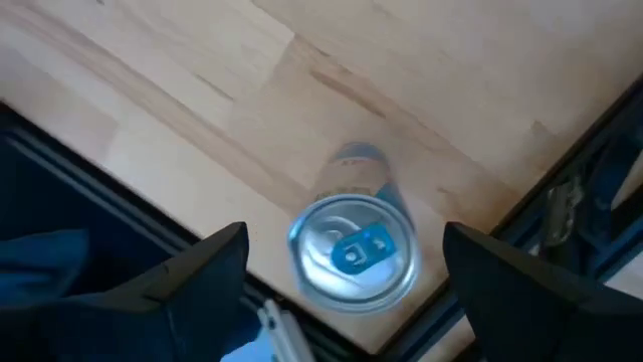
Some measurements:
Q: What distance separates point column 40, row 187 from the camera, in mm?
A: approximately 319 millimeters
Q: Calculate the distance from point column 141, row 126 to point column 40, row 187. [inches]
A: approximately 5.2 inches
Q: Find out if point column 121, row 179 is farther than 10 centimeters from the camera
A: yes
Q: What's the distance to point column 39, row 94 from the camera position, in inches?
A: approximately 12.0 inches
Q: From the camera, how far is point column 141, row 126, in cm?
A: approximately 29.2 centimeters
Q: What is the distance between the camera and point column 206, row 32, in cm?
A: approximately 25.8 centimeters
